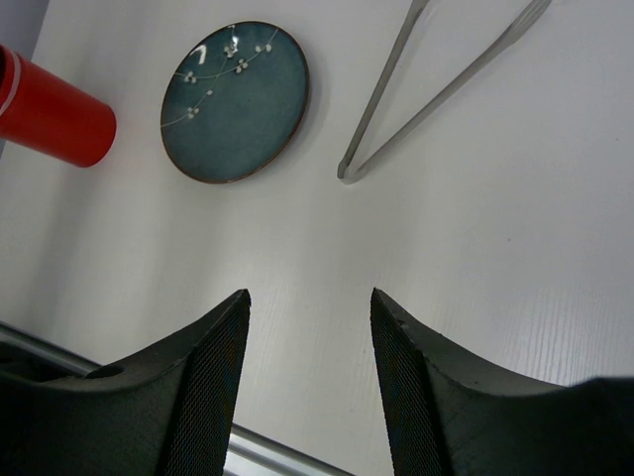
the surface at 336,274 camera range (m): 0.416
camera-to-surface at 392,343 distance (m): 0.103
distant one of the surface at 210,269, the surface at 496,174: surface at 210,269
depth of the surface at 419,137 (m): 0.407
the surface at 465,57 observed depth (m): 0.403
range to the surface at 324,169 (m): 0.440
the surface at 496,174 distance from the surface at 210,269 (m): 0.334
